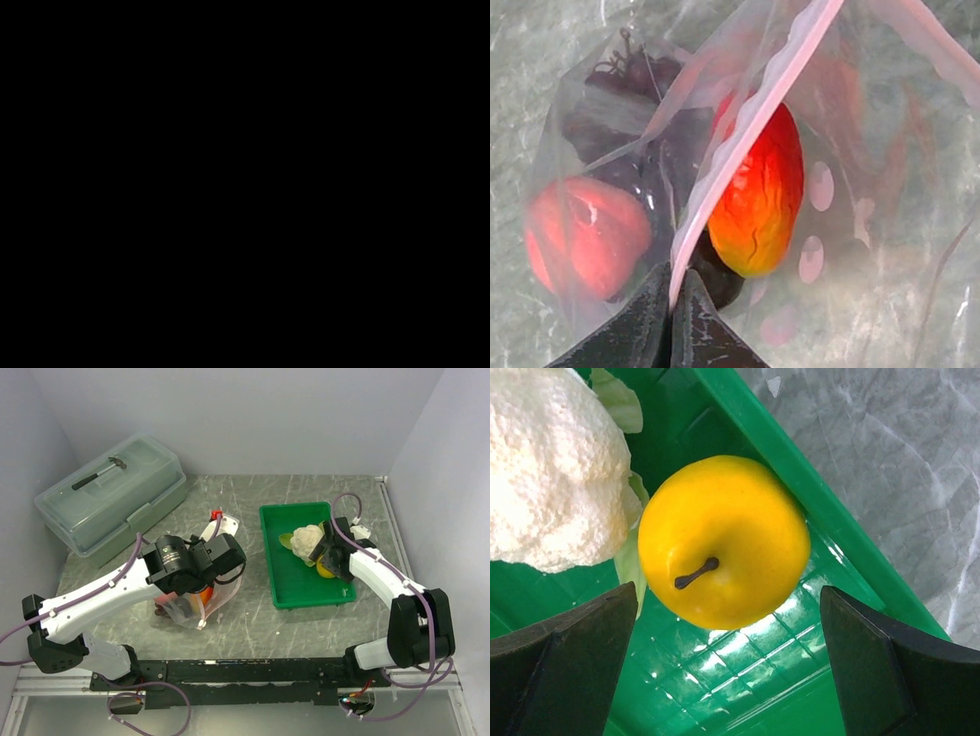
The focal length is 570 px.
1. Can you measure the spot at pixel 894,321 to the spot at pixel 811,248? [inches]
Around 2.9 inches
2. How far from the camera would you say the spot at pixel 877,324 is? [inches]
Around 15.3 inches
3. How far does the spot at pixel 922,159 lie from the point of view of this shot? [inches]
Around 14.7 inches
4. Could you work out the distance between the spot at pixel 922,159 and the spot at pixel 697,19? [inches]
Around 7.0 inches
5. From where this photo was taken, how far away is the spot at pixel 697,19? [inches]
Around 15.8 inches
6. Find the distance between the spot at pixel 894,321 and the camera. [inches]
Around 15.2 inches
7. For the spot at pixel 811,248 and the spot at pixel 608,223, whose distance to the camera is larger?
The spot at pixel 811,248
